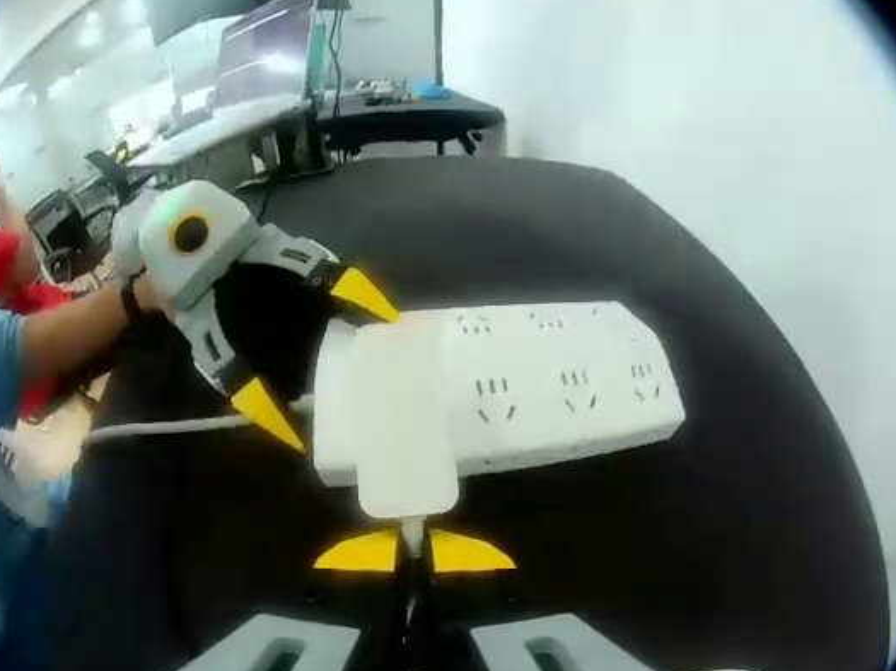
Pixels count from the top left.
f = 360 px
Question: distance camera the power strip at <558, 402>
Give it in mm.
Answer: I'd estimate 167 millimetres.

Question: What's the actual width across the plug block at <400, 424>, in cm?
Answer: Around 3.2 centimetres across.

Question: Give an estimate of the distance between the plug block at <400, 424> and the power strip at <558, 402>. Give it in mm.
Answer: ~89 millimetres

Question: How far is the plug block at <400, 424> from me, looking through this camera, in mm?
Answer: Somewhere near 121 millimetres.

